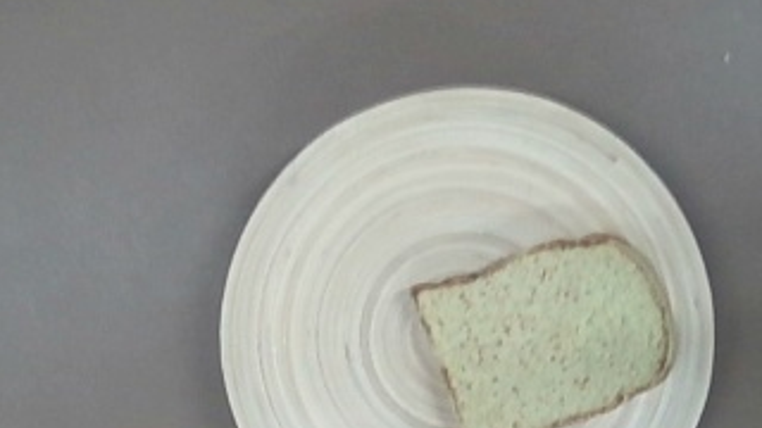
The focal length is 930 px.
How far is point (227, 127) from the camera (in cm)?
59.4
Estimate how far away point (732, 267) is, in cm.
60.4
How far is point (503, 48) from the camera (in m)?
0.59
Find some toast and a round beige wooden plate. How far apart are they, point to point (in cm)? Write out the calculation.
Toast: at (548, 343), depth ≈ 57.3 cm
Round beige wooden plate: at (355, 386), depth ≈ 59.8 cm
Difference across the image ≈ 12.4 cm
Depth difference = 59.8 - 57.3 = 2.5 cm
Total distance = √(difference across the image² + depth difference²) = √(12.4² + 2.5²) = 12.6 cm
